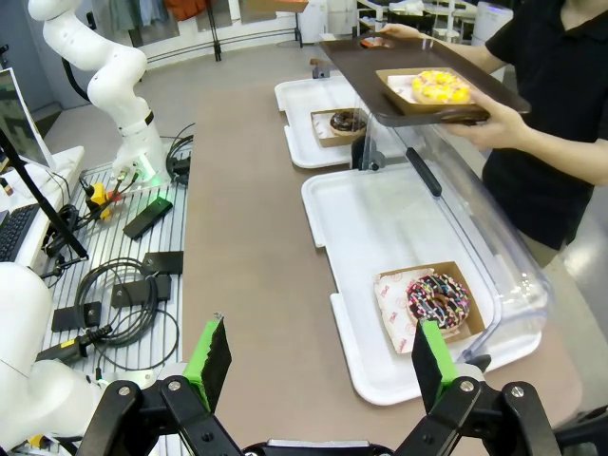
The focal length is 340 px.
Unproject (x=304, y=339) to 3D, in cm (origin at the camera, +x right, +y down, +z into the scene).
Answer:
(0.0, 15.3, 49.2)

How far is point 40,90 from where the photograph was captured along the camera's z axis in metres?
3.069

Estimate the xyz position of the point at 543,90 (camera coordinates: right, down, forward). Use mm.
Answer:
(432, -261, 477)

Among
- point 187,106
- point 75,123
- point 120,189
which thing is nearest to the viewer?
point 120,189

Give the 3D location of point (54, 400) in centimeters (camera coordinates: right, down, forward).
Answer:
(-31.2, 20.6, 31.2)

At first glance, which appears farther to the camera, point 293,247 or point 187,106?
point 187,106

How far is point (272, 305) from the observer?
535mm

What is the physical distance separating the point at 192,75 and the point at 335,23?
1828 mm

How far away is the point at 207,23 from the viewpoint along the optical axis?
3.475m

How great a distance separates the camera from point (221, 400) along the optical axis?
0.435 meters

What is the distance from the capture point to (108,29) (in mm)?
2899

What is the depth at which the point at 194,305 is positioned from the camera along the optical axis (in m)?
0.541

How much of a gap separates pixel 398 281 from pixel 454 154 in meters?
0.209

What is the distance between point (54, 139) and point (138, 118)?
3107 millimetres

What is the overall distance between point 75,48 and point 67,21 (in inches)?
3.31

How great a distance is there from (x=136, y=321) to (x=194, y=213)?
0.273 m

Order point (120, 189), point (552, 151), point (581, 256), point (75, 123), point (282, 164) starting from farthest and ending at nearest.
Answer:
point (75, 123)
point (581, 256)
point (120, 189)
point (282, 164)
point (552, 151)

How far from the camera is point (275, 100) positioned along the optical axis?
39.23 inches

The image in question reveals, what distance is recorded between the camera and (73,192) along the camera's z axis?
1.024m

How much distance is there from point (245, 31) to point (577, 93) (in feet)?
13.476

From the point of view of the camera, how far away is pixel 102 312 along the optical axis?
0.702m

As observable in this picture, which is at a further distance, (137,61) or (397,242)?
(137,61)

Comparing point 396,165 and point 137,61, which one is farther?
point 137,61
